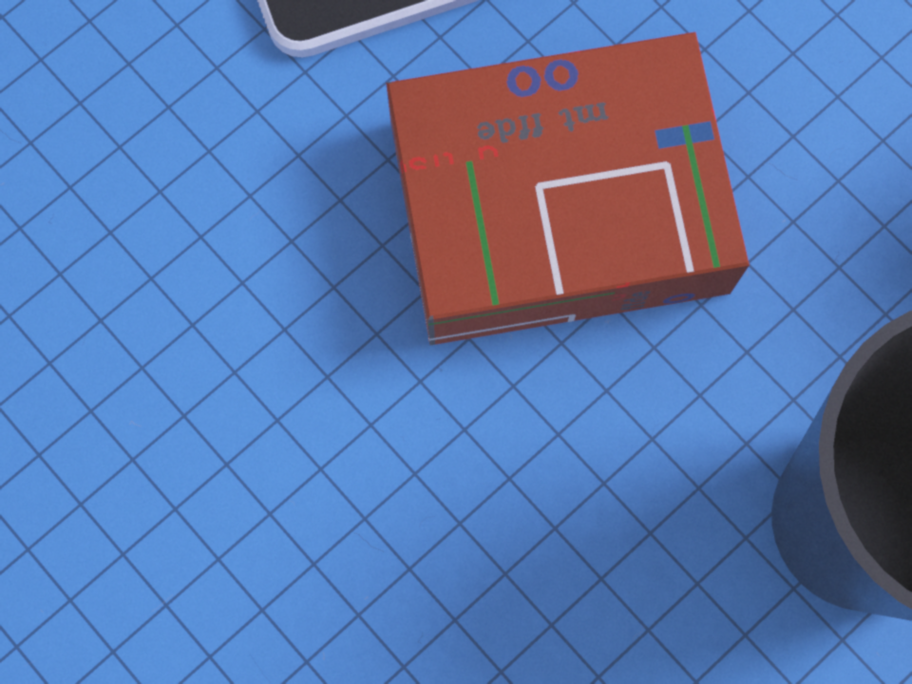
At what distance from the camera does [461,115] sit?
1.325 ft

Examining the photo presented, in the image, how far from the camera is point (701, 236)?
396mm

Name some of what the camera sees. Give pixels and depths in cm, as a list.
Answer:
- box (565,188): 39.9 cm

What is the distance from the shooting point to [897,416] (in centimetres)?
38.9

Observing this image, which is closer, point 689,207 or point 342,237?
point 689,207

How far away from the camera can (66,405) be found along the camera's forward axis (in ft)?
1.366

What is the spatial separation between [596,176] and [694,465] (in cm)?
8.4

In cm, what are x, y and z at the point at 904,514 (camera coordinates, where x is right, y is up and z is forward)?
(12.1, -4.6, 40.5)

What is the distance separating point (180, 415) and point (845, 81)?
21.4cm

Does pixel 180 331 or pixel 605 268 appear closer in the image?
pixel 605 268

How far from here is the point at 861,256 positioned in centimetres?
42.6

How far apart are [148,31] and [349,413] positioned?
129mm

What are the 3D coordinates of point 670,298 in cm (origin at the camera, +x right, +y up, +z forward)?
(5.9, 1.2, 41.5)

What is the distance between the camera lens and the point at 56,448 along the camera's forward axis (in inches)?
16.28

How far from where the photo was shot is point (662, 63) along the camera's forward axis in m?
0.407

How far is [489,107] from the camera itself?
0.404 m

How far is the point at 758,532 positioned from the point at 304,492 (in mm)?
124
